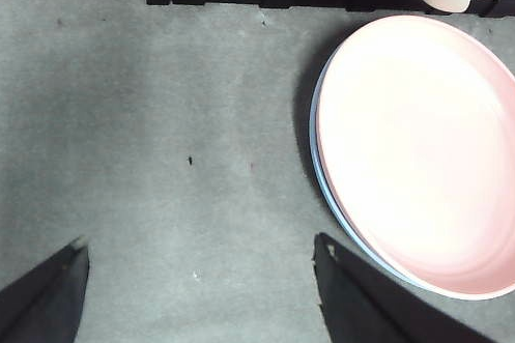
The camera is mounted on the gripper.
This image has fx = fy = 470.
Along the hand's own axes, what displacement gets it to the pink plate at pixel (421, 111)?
Right 16.9cm; down 3.9cm; forward 24.6cm

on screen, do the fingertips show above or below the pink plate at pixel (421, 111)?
Below

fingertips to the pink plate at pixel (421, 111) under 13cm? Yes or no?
No

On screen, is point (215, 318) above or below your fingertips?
Below

